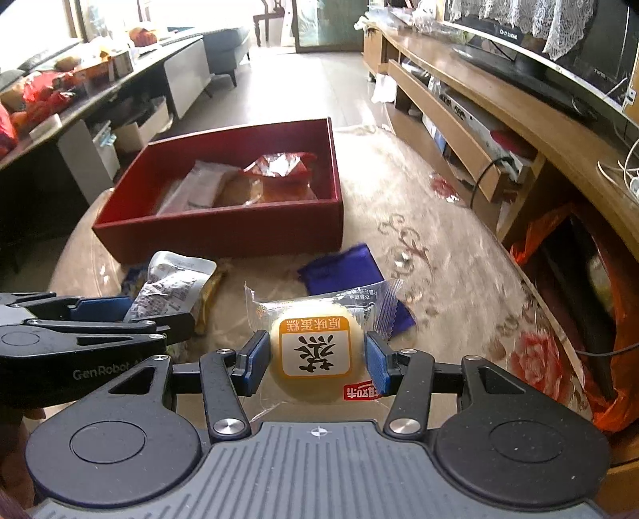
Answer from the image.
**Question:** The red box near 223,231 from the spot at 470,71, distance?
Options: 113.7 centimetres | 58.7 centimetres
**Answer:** 58.7 centimetres

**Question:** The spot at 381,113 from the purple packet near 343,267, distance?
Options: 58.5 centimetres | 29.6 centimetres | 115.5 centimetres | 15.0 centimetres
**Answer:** 115.5 centimetres

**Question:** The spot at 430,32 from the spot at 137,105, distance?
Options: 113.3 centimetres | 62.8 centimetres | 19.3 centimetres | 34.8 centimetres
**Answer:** 113.3 centimetres

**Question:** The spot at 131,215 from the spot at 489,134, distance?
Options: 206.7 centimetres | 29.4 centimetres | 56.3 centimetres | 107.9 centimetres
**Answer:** 56.3 centimetres

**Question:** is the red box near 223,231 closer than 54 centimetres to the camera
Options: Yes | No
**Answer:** Yes

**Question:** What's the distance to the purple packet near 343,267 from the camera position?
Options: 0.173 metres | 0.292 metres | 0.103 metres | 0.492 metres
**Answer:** 0.292 metres

